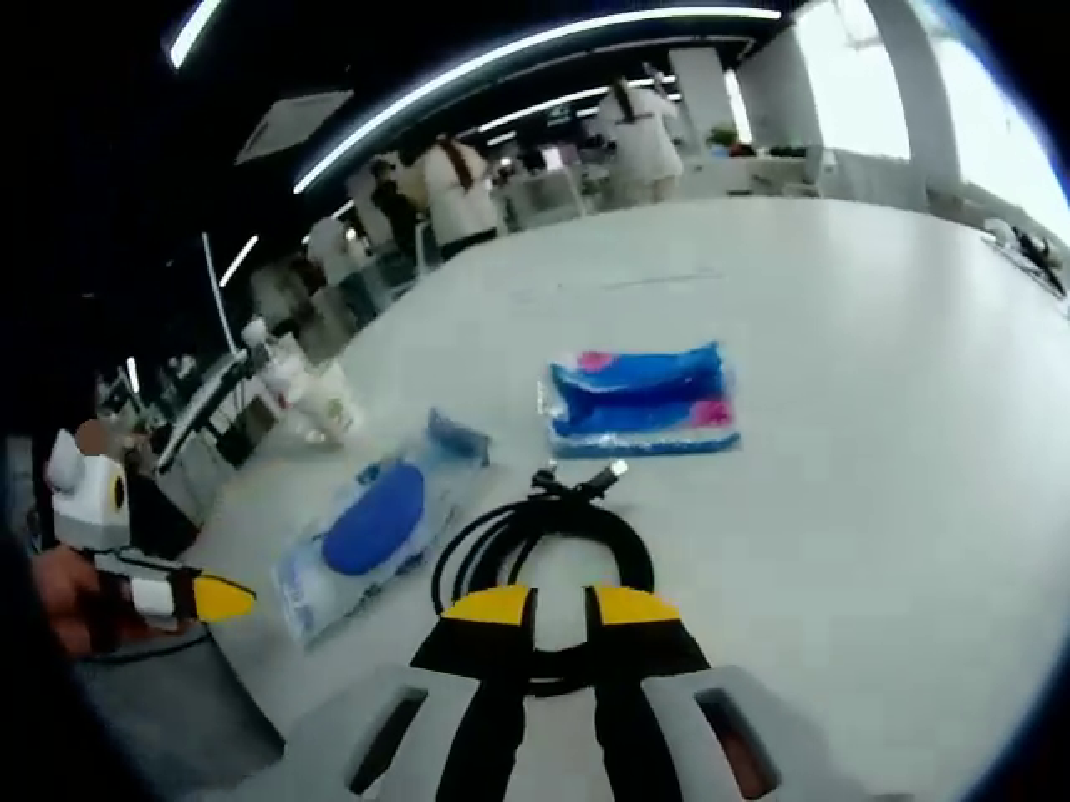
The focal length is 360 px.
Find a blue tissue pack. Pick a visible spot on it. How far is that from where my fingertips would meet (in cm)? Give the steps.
Where the fingertips would meet: at (580, 561), depth ≈ 12.8 cm
Blue tissue pack: at (607, 405), depth ≈ 24.7 cm
Ahead = object depth - fingertip depth = 24.7 - 12.8 = 11.9 cm
Right of the fingertips ≈ 2.9 cm
Down from the fingertips ≈ -6.3 cm
Distance = √(ahead² + right² + down²) = √(11.9² + 2.9² + (-6.3)²) = 13.8 cm
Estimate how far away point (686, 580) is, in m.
0.150
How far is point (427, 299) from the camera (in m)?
0.719
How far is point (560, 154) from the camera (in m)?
2.326
